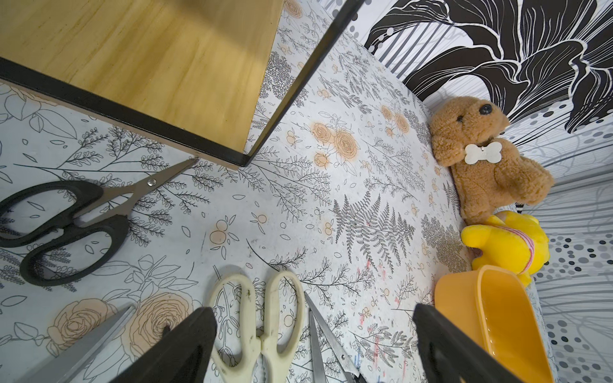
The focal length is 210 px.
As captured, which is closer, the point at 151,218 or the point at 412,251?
the point at 151,218

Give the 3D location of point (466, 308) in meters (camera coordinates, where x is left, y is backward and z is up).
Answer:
(-0.190, -0.261, -0.131)

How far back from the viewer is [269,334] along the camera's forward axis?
0.17 meters

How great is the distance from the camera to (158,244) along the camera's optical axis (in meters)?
0.16

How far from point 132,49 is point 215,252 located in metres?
0.17

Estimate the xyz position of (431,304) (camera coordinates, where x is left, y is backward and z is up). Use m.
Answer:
(-0.171, -0.304, -0.146)

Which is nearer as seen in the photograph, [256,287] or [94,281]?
[94,281]

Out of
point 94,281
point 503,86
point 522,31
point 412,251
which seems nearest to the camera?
point 94,281

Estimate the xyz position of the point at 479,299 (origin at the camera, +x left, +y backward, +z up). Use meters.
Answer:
(-0.197, -0.251, -0.116)

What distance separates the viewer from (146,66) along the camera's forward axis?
7.07 inches

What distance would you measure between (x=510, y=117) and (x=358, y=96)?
410 mm

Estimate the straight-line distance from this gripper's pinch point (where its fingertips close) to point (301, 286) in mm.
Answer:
110

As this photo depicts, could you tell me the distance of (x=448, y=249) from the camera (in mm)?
368

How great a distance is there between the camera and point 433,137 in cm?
44.4

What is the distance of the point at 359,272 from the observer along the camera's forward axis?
253 mm

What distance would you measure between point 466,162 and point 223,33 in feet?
1.44

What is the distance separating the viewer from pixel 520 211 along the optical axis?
0.66m

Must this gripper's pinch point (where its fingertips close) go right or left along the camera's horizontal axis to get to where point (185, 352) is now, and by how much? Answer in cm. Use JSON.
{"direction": "left", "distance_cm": 4.5}

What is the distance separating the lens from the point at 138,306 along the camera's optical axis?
0.474 ft

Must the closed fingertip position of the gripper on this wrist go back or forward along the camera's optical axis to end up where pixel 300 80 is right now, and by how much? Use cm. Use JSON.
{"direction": "forward", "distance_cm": 2.0}

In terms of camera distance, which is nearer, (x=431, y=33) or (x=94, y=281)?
(x=94, y=281)

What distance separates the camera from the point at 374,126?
35.5cm

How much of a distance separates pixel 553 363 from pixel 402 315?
0.57 m

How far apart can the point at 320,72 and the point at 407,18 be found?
214 millimetres

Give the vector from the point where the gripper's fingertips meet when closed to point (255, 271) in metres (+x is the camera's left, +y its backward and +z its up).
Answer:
(0.048, -0.096, -0.015)

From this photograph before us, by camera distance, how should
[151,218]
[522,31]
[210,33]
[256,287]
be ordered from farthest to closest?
[522,31]
[210,33]
[256,287]
[151,218]

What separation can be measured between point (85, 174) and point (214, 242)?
0.10m
